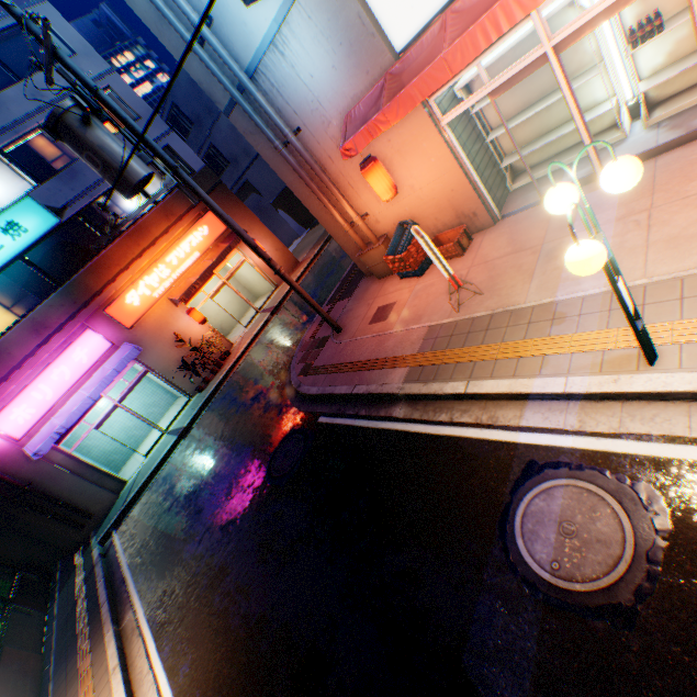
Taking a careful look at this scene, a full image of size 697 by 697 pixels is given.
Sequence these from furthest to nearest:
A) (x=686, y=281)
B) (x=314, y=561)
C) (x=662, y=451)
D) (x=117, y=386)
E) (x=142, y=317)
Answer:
(x=117, y=386) → (x=142, y=317) → (x=314, y=561) → (x=686, y=281) → (x=662, y=451)

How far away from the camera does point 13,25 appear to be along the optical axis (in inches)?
543

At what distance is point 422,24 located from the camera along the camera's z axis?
19.5 feet

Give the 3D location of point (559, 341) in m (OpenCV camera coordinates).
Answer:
(2.84, -0.09, 4.73)

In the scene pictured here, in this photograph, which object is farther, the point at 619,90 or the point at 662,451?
the point at 619,90

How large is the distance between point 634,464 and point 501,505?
1.39m

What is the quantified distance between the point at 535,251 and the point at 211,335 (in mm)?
15082

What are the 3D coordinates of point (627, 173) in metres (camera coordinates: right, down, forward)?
(2.22, -1.39, 2.79)

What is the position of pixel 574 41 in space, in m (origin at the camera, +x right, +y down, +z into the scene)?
(3.38, -4.60, 5.26)

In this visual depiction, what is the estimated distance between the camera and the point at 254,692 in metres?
4.66

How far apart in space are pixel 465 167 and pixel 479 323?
360 centimetres

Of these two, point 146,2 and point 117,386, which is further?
point 117,386

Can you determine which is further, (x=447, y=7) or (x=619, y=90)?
(x=619, y=90)

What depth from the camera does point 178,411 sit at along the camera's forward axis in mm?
17040

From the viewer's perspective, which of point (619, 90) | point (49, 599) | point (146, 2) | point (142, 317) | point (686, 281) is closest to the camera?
point (686, 281)

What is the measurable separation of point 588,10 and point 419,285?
511 cm

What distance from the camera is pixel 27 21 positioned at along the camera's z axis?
632 centimetres

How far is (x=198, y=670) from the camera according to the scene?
219 inches

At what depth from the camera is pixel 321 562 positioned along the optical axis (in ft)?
17.4

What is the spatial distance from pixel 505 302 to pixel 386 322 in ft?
9.92

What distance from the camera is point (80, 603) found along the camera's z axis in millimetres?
9861

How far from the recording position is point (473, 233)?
8359 millimetres

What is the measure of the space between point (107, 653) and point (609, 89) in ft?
49.5
